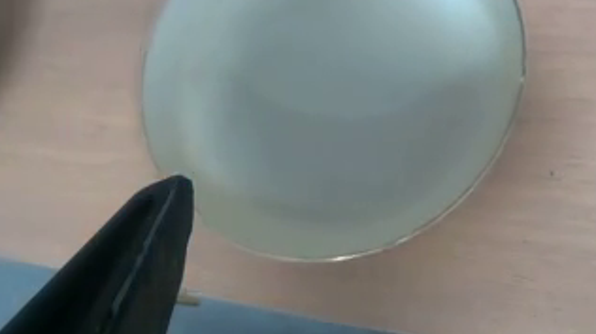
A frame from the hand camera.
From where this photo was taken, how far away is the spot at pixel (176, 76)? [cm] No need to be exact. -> 26 centimetres
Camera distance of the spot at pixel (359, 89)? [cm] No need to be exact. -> 26 centimetres
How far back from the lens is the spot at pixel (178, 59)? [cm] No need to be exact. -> 26 centimetres
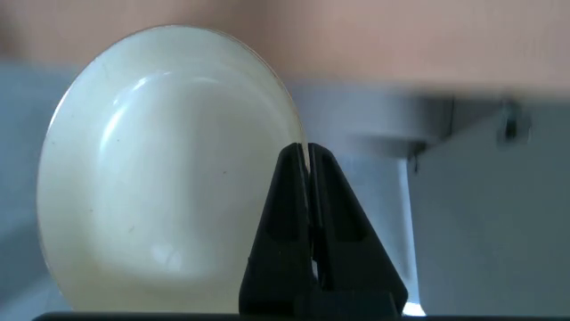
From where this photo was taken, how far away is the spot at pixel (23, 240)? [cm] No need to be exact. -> 65 centimetres
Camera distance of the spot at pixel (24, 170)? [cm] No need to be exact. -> 63 centimetres
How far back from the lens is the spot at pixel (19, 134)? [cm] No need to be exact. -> 61 centimetres
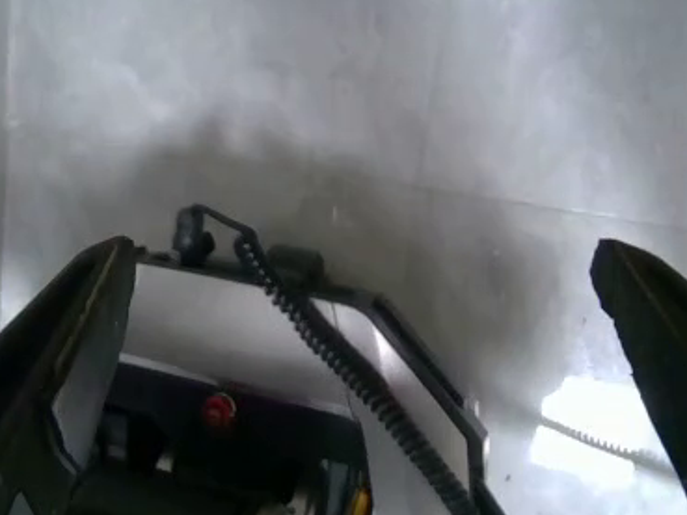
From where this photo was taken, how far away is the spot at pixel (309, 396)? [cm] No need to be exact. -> 53 centimetres
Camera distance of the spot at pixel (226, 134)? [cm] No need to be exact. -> 76 centimetres
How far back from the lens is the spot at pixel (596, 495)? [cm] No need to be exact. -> 73 centimetres
